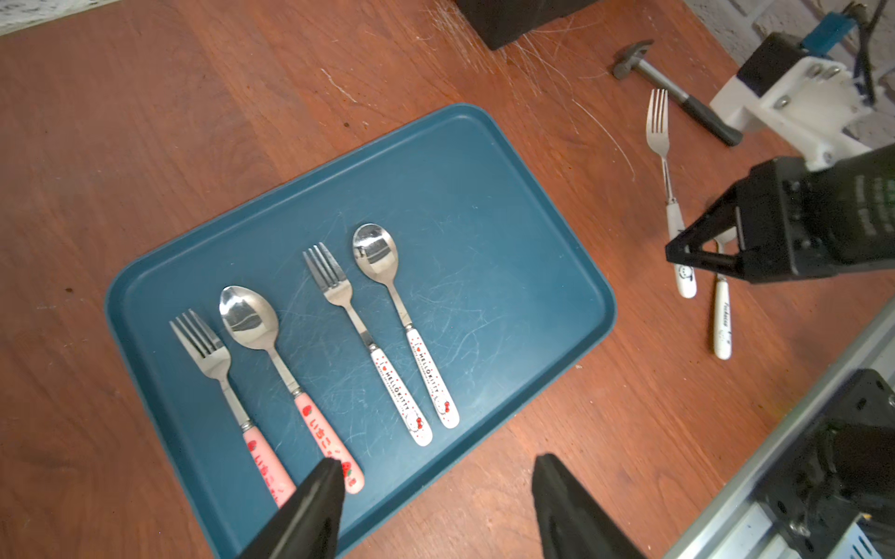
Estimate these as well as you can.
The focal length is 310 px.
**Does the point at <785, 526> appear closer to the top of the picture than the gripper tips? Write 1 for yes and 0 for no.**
0

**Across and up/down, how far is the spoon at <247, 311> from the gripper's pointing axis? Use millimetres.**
left 154; down 41

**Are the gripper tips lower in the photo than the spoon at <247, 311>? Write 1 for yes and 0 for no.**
1

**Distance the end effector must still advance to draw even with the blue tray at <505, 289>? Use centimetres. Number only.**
20.6

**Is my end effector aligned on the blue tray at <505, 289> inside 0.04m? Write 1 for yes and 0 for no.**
0

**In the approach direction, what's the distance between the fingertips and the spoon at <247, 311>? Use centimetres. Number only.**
15.1

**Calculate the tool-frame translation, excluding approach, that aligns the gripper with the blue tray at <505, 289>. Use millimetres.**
right 61; down 52

